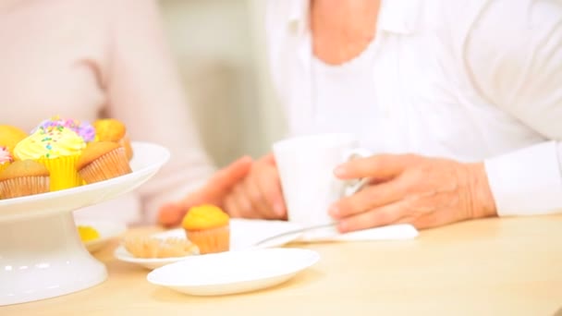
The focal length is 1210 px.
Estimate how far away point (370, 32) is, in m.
1.375
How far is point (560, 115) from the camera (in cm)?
121.3
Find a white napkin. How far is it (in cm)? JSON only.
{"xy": [362, 234], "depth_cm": 116.2}
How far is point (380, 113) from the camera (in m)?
1.379
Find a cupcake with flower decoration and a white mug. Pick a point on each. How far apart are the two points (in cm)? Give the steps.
Cupcake with flower decoration: at (54, 153), depth: about 103.7 cm
White mug: at (314, 175), depth: about 118.9 cm
Difference across the image: about 22.9 cm
Depth difference = 118.9 - 103.7 = 15.2 cm
Distance = sqrt(difference across the image^2 + depth difference^2) = sqrt(22.9^2 + 15.2^2) = 27.5 cm
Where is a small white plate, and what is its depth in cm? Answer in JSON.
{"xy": [238, 238], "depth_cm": 117.6}
